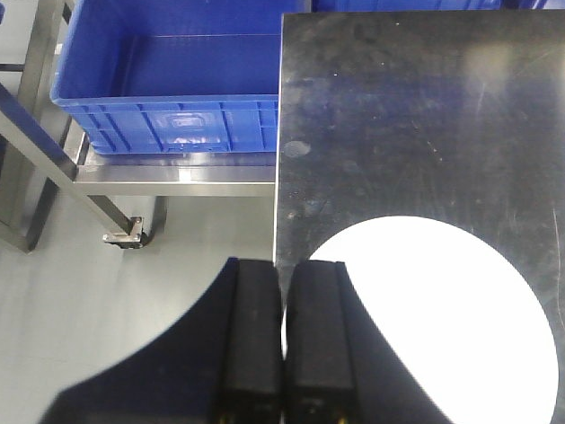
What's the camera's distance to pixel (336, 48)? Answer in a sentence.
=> Measured from the camera, pixel (336, 48) is 42.2 cm away.
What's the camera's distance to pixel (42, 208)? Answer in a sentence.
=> Measured from the camera, pixel (42, 208) is 132.3 cm away.
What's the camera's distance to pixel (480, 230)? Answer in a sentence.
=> Measured from the camera, pixel (480, 230) is 35.8 cm away.
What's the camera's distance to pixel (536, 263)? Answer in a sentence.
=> Measured from the camera, pixel (536, 263) is 34.6 cm away.
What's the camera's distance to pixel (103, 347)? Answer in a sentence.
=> Measured from the camera, pixel (103, 347) is 115.0 cm away.
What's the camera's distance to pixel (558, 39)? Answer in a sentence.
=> Measured from the camera, pixel (558, 39) is 43.2 cm away.
